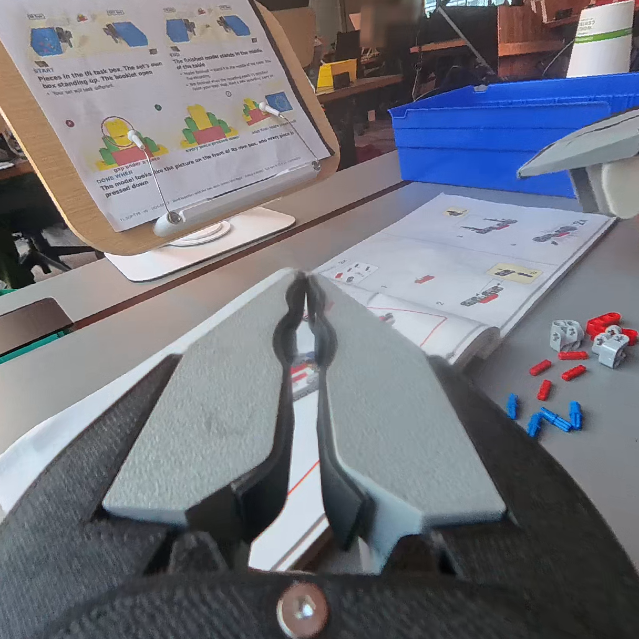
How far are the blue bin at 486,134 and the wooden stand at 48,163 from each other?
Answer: 0.473 metres
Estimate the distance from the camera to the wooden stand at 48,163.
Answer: 0.346 metres
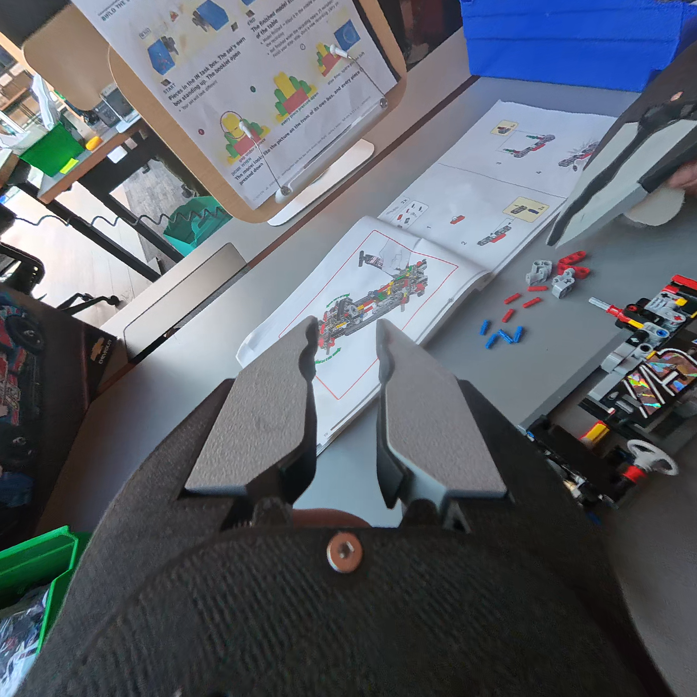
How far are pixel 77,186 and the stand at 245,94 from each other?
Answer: 4.294 metres
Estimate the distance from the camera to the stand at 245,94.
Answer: 0.370 metres
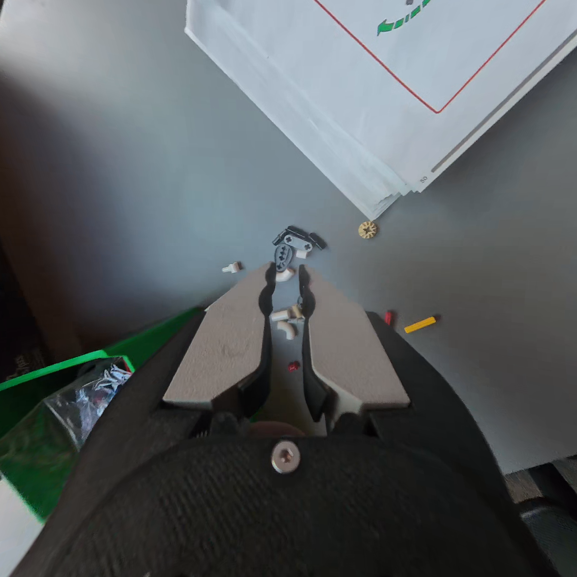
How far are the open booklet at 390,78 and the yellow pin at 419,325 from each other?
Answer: 0.168 metres
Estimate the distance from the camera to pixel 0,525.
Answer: 0.262 metres
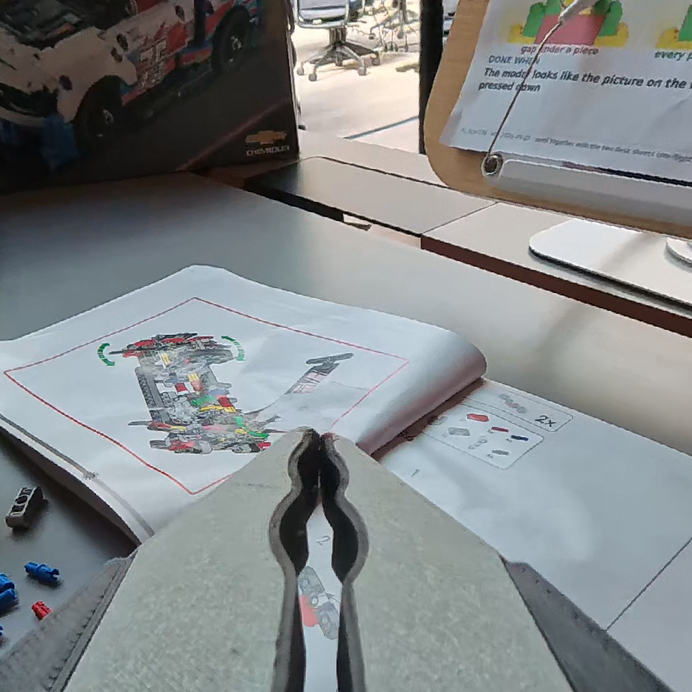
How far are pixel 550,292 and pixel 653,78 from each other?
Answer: 0.116 metres
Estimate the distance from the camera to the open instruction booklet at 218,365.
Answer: 0.349 metres
